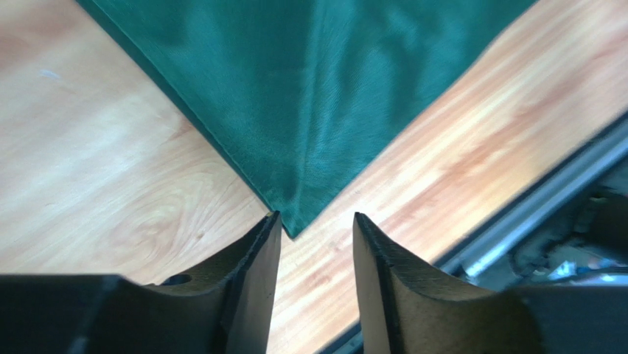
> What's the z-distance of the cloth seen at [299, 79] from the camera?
Roughly 0.187 meters.
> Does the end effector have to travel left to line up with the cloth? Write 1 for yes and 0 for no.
1
